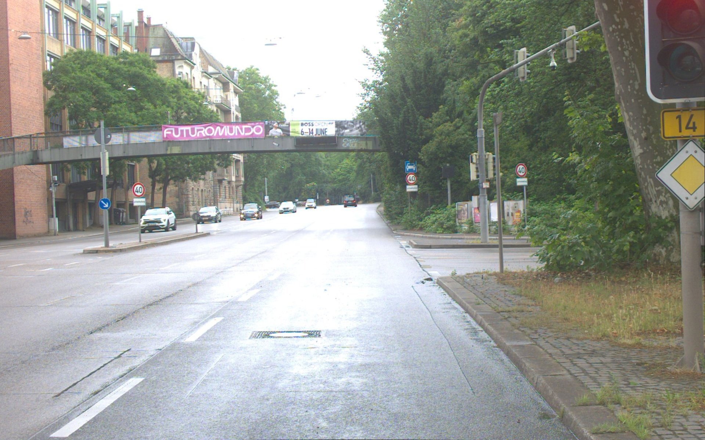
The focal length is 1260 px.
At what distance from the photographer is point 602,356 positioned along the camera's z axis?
37.1ft

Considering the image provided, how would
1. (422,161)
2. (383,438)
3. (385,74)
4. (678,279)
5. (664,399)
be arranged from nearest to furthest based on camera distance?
(383,438) → (664,399) → (678,279) → (422,161) → (385,74)

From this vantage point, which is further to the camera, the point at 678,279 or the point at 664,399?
the point at 678,279

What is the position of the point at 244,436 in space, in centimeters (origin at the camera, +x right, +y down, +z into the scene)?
(-70, 145, 832)

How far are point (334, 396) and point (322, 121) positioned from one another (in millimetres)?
65103

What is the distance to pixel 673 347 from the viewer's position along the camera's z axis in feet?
38.2

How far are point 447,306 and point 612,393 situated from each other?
9076 millimetres

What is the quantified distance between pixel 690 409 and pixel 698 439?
3.23ft

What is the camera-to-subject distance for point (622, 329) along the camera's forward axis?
13.2m

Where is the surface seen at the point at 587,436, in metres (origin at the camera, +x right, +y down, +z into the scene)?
(1.54, 1.43, 8.17)

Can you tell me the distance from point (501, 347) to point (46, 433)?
589 cm

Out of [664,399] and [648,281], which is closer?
[664,399]

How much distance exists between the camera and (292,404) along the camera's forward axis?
9.58 m

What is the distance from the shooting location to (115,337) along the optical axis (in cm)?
1498

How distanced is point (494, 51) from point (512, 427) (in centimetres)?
6188

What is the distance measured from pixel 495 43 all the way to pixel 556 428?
62.0 metres

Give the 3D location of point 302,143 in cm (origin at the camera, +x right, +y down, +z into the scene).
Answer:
(-282, -428, 7468)

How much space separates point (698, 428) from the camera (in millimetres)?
7791

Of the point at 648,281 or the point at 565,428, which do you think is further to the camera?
the point at 648,281

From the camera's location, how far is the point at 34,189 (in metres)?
79.6

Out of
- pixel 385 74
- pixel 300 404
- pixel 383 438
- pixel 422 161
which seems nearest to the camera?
pixel 383 438

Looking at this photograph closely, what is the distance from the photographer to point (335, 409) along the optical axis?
935cm

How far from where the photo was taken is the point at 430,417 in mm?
9045
